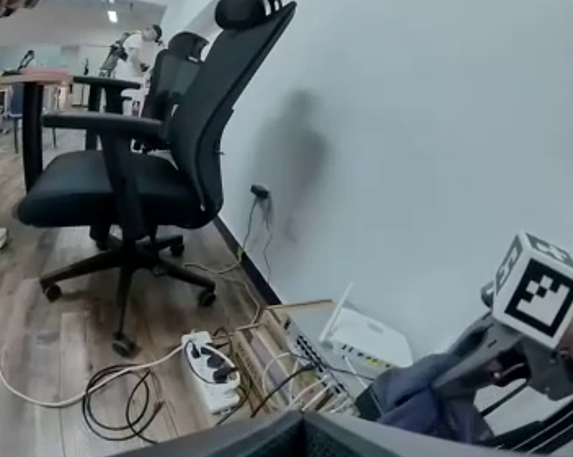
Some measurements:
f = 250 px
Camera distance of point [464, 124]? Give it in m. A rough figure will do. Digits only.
0.45
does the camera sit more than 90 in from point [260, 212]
no
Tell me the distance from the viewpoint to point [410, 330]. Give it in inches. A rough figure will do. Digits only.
20
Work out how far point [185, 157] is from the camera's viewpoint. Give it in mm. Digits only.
745
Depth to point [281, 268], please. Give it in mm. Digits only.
967
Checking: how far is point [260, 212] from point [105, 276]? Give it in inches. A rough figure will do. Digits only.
28
